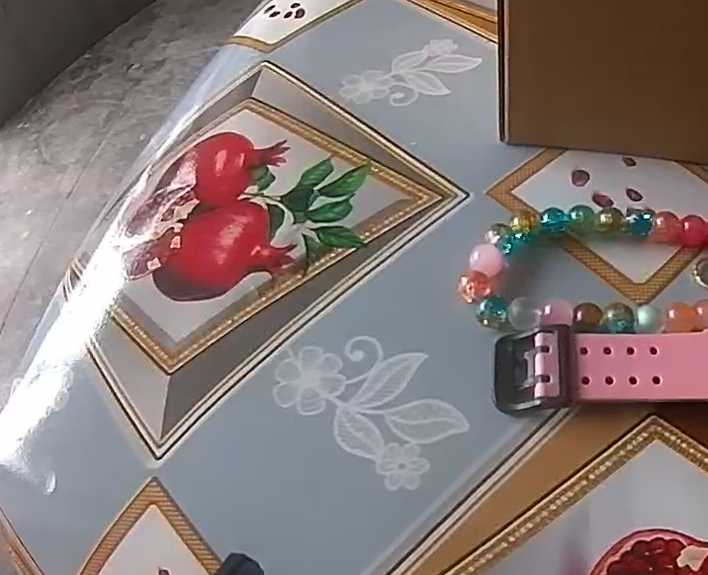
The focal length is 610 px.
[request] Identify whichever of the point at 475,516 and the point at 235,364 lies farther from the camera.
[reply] the point at 235,364
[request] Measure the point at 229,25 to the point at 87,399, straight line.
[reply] 45.4 inches
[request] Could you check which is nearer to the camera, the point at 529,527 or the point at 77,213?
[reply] the point at 529,527
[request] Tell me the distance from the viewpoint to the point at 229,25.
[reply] 46.1 inches
